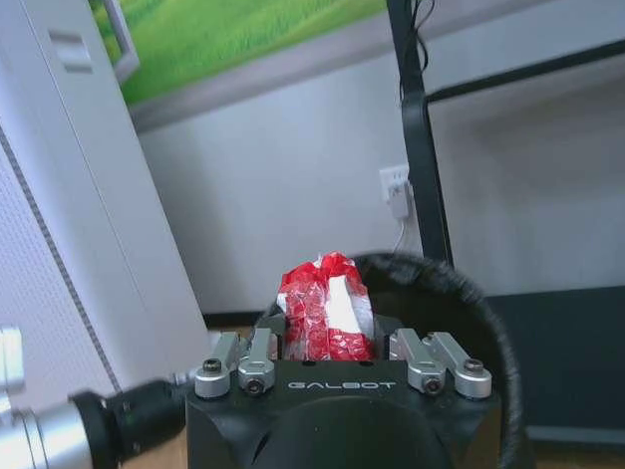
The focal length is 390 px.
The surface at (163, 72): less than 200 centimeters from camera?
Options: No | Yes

Yes

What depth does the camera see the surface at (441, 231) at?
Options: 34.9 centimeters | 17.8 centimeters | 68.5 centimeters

68.5 centimeters

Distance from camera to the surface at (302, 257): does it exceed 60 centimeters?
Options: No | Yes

Yes

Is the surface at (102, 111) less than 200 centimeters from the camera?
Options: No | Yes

Yes

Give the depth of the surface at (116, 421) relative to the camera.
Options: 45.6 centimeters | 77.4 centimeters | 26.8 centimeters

26.8 centimeters

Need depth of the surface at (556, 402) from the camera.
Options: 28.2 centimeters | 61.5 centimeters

61.5 centimeters

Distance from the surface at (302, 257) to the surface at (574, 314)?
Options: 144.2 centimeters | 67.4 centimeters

67.4 centimeters

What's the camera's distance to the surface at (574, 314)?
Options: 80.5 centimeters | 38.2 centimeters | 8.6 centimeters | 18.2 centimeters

80.5 centimeters

